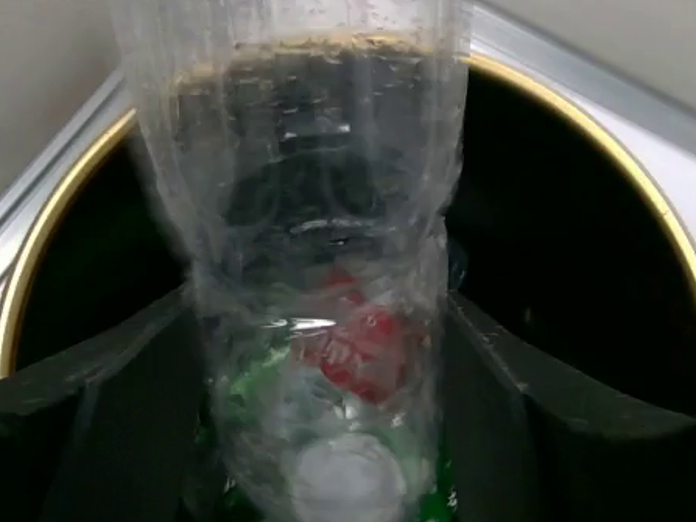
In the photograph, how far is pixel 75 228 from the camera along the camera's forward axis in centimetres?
18.9

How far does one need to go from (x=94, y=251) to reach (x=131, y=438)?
0.386 feet

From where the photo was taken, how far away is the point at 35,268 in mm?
178

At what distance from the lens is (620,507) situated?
54 millimetres

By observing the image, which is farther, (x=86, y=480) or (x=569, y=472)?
(x=86, y=480)

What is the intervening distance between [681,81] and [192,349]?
1.799ft

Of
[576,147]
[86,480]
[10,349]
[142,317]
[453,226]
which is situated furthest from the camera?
[453,226]

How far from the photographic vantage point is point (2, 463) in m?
0.063

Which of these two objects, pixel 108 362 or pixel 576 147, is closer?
pixel 108 362

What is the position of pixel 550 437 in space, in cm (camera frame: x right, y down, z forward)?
(2.2, 1.9, 6.7)

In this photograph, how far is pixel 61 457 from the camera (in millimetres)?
76

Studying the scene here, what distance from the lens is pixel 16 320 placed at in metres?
0.174

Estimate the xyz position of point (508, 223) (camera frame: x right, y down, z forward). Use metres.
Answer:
(0.068, -0.016, 0.260)

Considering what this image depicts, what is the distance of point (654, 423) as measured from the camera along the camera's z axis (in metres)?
0.068

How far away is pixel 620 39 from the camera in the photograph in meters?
0.532

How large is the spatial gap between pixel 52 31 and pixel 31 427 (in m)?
0.455

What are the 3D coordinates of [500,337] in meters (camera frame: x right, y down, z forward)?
(0.027, 0.013, 0.108)

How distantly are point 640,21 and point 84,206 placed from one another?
19.45 inches

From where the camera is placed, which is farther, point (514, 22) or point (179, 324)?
point (514, 22)

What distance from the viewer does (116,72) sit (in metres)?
0.513

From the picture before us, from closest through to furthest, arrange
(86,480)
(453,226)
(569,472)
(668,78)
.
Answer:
1. (569,472)
2. (86,480)
3. (453,226)
4. (668,78)

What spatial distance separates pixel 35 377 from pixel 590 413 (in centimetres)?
7.6

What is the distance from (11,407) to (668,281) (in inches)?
7.64
